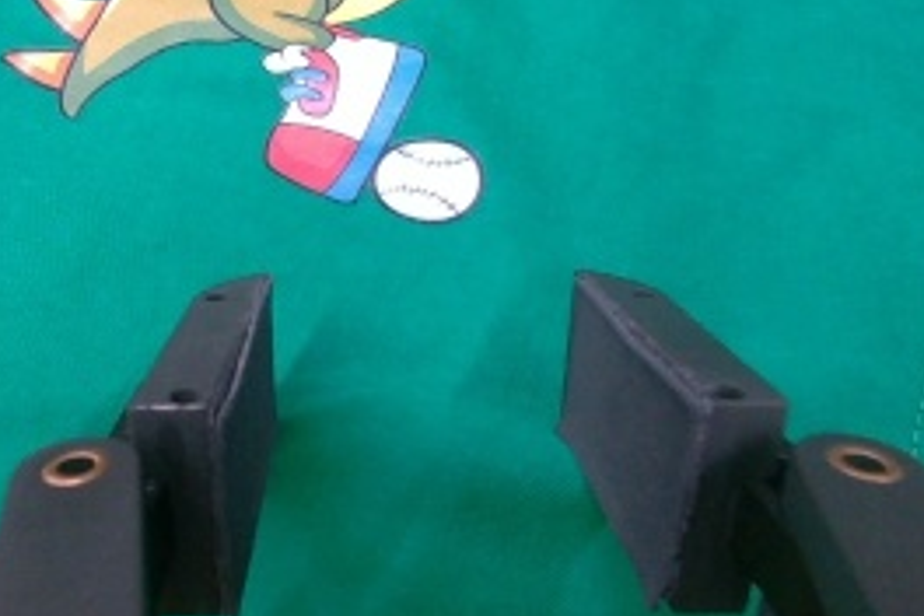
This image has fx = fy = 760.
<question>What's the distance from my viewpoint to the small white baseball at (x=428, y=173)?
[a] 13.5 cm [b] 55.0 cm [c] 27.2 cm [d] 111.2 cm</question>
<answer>a</answer>
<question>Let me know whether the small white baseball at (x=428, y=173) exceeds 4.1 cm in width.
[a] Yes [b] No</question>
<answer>b</answer>
